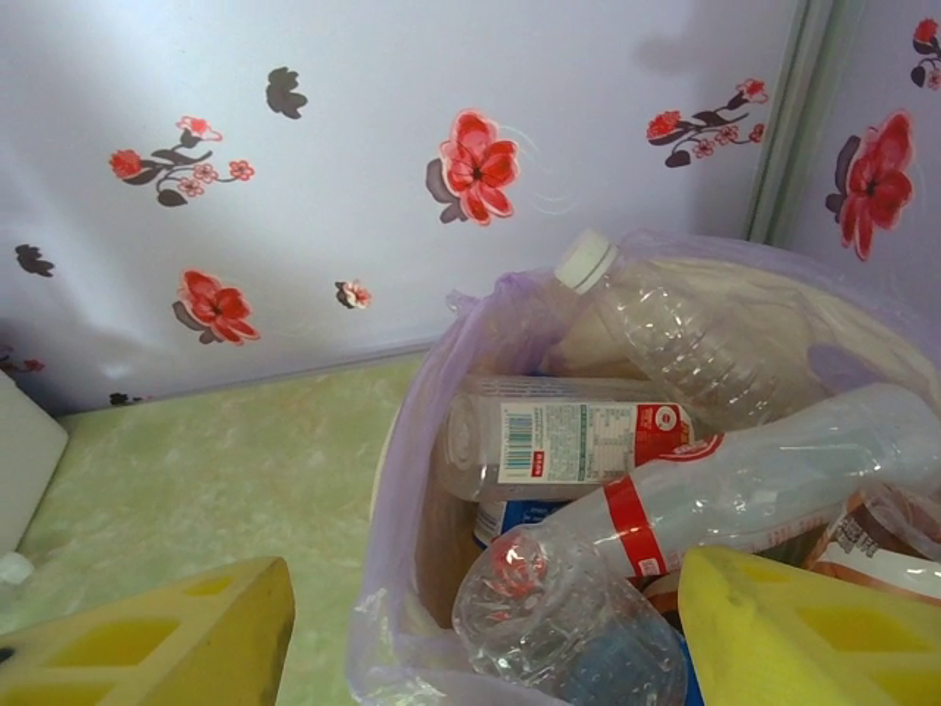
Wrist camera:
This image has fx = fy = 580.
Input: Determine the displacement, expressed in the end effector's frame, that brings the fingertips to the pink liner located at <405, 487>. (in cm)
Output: left: 3.2 / down: 8.5 / forward: 13.3
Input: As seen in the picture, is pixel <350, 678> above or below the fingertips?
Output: below
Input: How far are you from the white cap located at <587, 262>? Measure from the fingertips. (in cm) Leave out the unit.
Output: 22.8
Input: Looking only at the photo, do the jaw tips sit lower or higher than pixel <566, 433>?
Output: lower
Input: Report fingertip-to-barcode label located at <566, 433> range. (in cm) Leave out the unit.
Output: 19.0
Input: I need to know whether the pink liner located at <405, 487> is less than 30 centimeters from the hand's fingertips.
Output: yes
